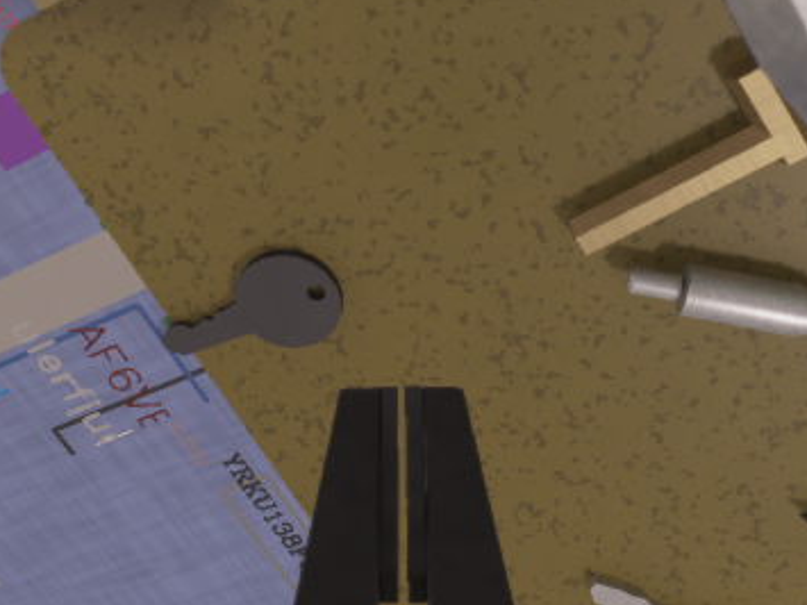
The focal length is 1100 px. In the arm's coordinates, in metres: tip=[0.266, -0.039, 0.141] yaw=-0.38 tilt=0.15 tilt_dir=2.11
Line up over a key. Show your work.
Key: at (269, 305)
Where the gripper would land: (445, 163)
Error right in the picture ≈ -0.038 m
Error up in the picture ≈ -0.035 m
Picture right, in the arm's axes = (cos(yaw), sin(yaw)) = (cos(-0.38), sin(-0.38)) = (0.929, -0.371)
Picture up, in the arm's axes = (-sin(yaw), cos(yaw)) = (0.371, 0.929)
Move = error right × picture right + error up × picture up = -0.038 × (0.929, -0.371) + (-0.035) × (0.371, 0.929) = (-0.048, -0.018) m
New position = tip + move = (0.266, -0.039) + (-0.048, -0.018) = (0.218, -0.057) m
Distance to move = √((-0.048)² + (-0.018)²) = 0.051 m
Lined up already (within 0.02 m)? 0.051 ≥ 0.02, so no
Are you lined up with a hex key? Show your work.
Hex key: at (705, 167)
Where the gripper would land: (445, 163)
Error right in the picture ≈ 0.048 m
Error up in the picture ≈ 0.005 m
Picture right, in the arm's axes = (cos(yaw), sin(yaw)) = (cos(-0.38), sin(-0.38)) = (0.929, -0.371)
Picture up, in the arm's axes = (-sin(yaw), cos(yaw)) = (0.371, 0.929)
Move = error right × picture right + error up × picture up = 0.048 × (0.929, -0.371) + 0.005 × (0.371, 0.929) = (0.046, -0.013) m
New position = tip + move = (0.266, -0.039) + (0.046, -0.013) = (0.312, -0.052) m
Distance to move = √(0.046² + (-0.013)²) = 0.048 m
Lined up (within 0.02 m)? 0.048 ≥ 0.02, so no
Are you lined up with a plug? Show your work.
Plug: at (739, 299)
Where the gripper would land: (445, 163)
Error right in the picture ≈ 0.058 m
Error up in the picture ≈ -0.022 m
Picture right, in the arm's axes = (cos(yaw), sin(yaw)) = (cos(-0.38), sin(-0.38)) = (0.929, -0.371)
Picture up, in the arm's axes = (-sin(yaw), cos(yaw)) = (0.371, 0.929)
Move = error right × picture right + error up × picture up = 0.058 × (0.929, -0.371) + (-0.022) × (0.371, 0.929) = (0.046, -0.042) m
New position = tip + move = (0.266, -0.039) + (0.046, -0.042) = (0.312, -0.081) m
Distance to move = √(0.046² + (-0.042)²) = 0.062 m
Lined up (within 0.02 m)? 0.062 ≥ 0.02, so no
